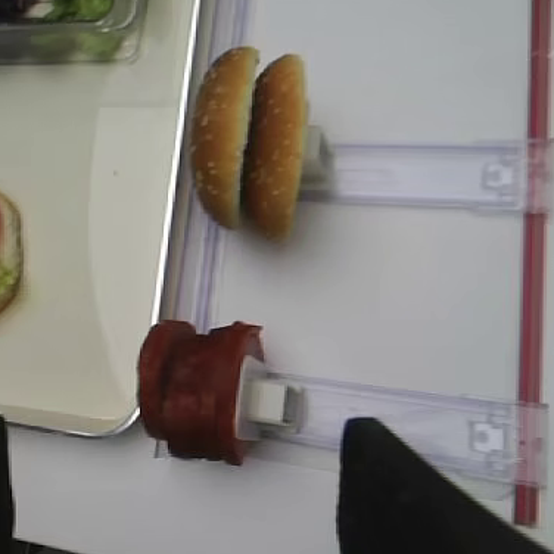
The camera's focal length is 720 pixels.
Relative to my fingers, the red strip at 541,37 is on my right.
The gripper's remaining advance to be level with the red strip at 541,37 is two hundred ninety-eight millimetres.
The vertical component of the red strip at 541,37's offset from the gripper axis, in the wrist image, is forty-nine millimetres up.
